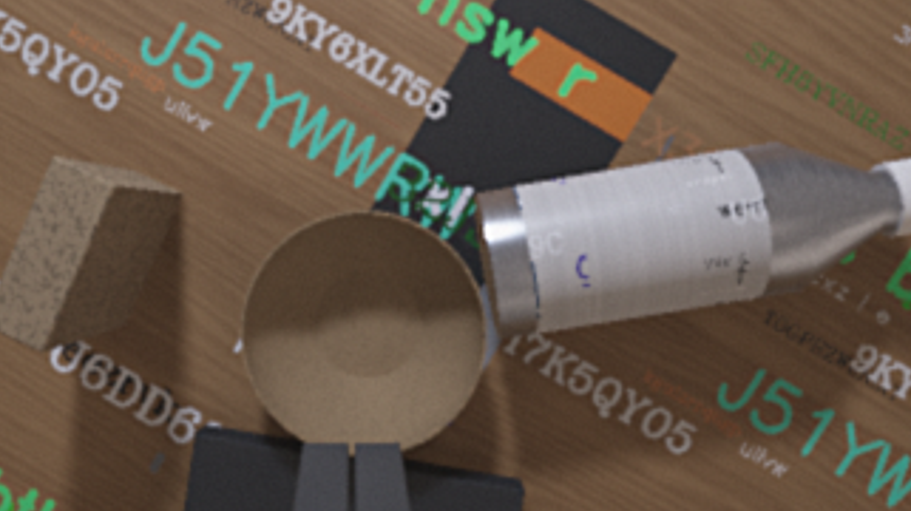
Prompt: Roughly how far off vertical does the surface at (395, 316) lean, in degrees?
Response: 90

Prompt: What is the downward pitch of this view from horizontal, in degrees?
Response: 87

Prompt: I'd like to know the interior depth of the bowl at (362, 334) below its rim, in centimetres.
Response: 3.5

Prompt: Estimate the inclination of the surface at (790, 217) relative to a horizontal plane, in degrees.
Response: 3

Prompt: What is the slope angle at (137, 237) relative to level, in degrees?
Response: 90

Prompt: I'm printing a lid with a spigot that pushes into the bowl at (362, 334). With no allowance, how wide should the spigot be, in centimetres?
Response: 10.2

